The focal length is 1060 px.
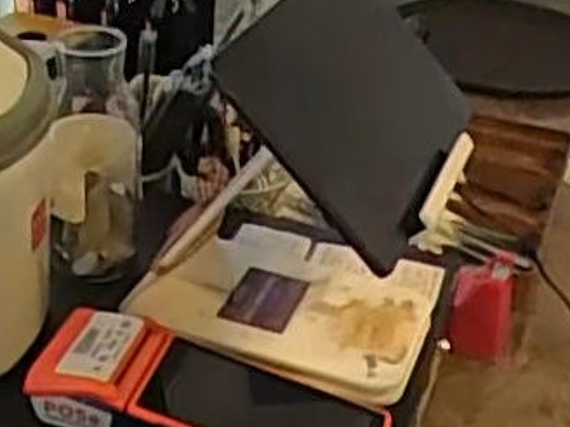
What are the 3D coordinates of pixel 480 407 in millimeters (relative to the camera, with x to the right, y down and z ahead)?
(161, 159, 885)

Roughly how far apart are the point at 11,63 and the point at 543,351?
552 mm

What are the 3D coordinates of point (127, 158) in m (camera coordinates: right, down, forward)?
(-0.121, -0.042, 0.814)

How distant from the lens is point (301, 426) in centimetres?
86.5

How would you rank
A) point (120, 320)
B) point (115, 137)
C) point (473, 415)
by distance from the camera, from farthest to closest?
point (473, 415), point (115, 137), point (120, 320)

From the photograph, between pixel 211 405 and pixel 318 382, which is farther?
pixel 211 405

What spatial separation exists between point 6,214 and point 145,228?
4.77 inches

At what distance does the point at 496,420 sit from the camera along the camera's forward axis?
87.7 cm

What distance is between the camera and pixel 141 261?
2.734ft

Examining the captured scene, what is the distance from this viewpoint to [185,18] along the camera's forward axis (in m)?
1.209

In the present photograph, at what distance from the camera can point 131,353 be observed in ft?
2.200

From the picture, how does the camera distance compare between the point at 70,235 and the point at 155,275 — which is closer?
the point at 155,275

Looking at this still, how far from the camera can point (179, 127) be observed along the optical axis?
0.953m

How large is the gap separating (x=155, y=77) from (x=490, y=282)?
0.414 meters

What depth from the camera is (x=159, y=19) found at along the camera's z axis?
48.26 inches

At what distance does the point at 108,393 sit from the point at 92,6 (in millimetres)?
758

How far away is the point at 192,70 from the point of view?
0.954m

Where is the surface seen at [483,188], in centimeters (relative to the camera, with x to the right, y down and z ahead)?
(21.8, -2.8, 116.5)

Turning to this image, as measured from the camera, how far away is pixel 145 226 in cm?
84.4

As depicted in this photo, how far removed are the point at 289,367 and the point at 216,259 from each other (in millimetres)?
113

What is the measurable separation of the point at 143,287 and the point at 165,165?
0.278 metres

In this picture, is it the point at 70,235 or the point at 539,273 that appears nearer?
the point at 70,235

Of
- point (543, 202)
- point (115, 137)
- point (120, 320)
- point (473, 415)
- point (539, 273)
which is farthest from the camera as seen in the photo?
point (543, 202)
